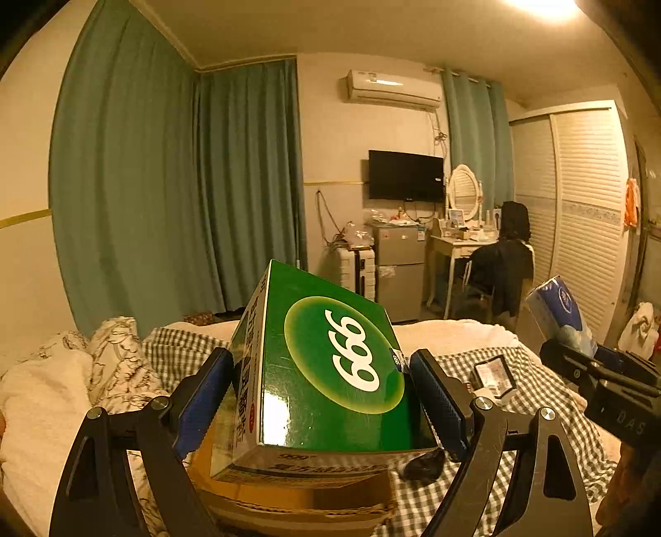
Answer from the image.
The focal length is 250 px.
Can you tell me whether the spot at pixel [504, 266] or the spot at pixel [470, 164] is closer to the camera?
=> The spot at pixel [504, 266].
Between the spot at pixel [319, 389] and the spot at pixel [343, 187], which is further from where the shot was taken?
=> The spot at pixel [343, 187].
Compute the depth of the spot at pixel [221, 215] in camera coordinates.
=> ~2.09 meters.
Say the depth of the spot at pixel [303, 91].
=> ~1.78 meters.
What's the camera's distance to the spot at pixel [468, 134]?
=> ~1.86 meters.
